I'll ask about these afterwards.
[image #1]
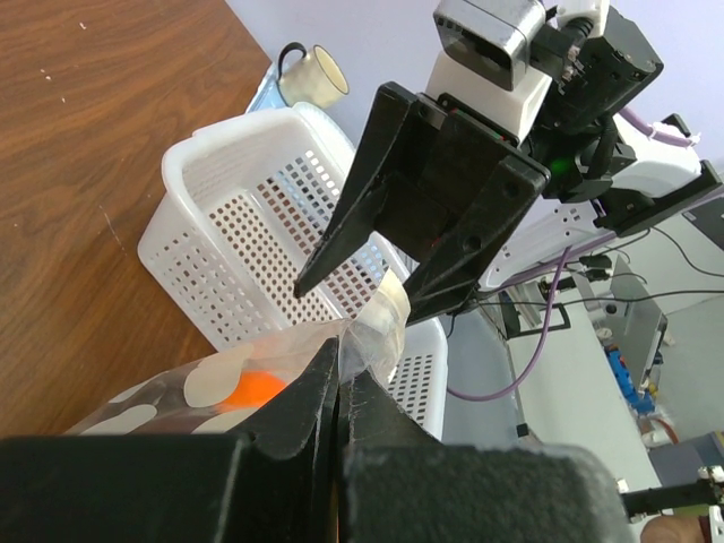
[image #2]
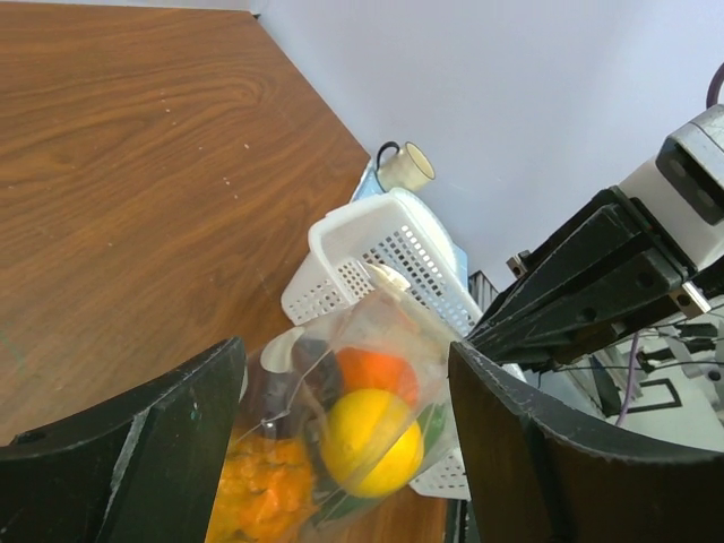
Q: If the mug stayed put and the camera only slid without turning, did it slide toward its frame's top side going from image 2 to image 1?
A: No
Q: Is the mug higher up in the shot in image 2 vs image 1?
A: No
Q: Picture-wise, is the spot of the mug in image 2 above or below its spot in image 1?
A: Below
